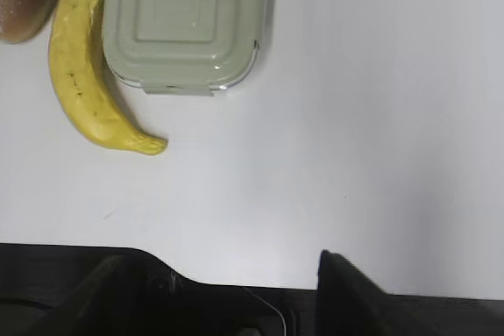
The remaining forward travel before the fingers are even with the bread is 25.2cm.
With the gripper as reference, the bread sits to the left.
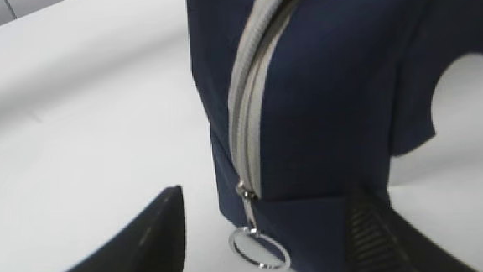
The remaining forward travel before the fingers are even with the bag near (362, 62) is 2.9cm.
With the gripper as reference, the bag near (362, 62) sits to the right.
